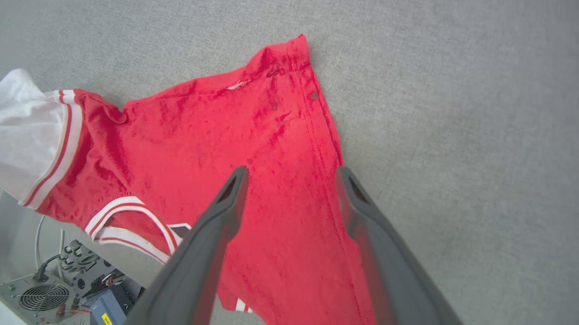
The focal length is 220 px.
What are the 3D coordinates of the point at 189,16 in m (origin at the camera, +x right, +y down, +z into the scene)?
(-0.113, -0.165, 0.249)

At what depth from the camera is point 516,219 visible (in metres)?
0.175

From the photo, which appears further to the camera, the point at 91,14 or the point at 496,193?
the point at 91,14

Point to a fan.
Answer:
(45, 295)

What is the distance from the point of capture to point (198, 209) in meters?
0.215

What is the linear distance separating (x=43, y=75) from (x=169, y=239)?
30.5cm

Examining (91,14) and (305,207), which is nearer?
(305,207)

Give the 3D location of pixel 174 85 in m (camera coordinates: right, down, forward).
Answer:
(-0.125, -0.083, 0.242)

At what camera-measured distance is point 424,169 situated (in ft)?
0.625

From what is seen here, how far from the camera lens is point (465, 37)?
0.197 metres

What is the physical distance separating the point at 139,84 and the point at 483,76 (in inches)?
13.84

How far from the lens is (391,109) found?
19.9 cm

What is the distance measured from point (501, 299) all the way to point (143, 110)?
379mm

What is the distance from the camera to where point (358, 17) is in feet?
0.706

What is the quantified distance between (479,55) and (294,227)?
0.229 metres

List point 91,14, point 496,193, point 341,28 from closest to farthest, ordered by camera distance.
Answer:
point 496,193
point 341,28
point 91,14

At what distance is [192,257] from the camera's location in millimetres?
65

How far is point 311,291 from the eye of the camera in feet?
0.613

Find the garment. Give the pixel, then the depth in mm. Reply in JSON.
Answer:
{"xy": [253, 149], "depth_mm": 210}
